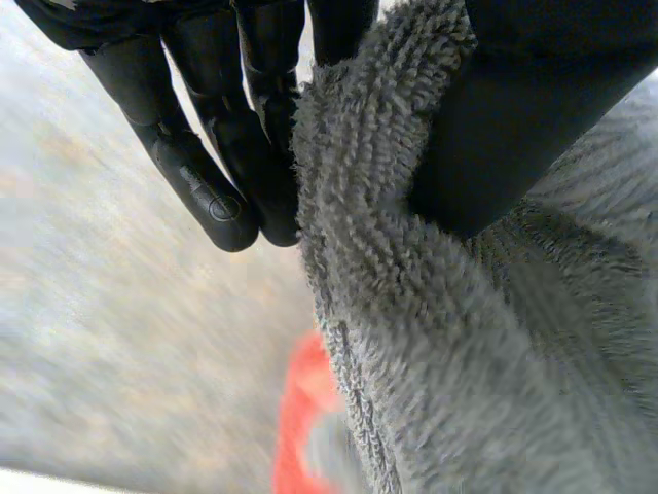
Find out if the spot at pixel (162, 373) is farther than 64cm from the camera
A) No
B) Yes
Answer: A) No
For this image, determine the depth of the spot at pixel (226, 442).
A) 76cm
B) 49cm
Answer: B) 49cm
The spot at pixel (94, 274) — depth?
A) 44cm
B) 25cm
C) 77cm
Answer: A) 44cm
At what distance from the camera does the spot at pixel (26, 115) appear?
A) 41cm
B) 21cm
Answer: A) 41cm
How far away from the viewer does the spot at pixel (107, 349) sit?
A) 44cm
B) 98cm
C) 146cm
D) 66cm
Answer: A) 44cm
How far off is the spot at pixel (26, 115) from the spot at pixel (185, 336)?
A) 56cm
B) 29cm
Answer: B) 29cm
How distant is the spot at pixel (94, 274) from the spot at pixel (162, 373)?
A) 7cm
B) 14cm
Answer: B) 14cm
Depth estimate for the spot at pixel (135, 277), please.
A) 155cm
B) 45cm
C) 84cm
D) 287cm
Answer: B) 45cm
